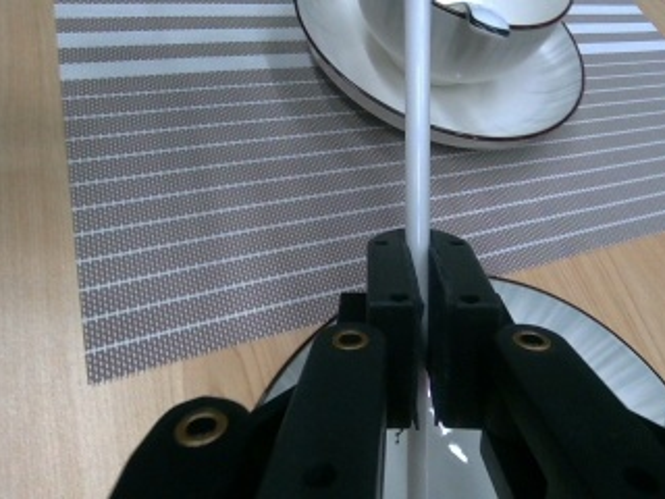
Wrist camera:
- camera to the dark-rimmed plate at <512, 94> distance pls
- 28.1 cm
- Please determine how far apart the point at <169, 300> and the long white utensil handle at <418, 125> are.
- 13.6 cm
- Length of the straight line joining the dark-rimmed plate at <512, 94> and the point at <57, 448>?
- 29.3 cm
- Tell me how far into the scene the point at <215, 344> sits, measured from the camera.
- 18.5 cm
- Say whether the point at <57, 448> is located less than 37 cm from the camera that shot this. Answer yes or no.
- yes
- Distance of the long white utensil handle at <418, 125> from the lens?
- 9.5 cm
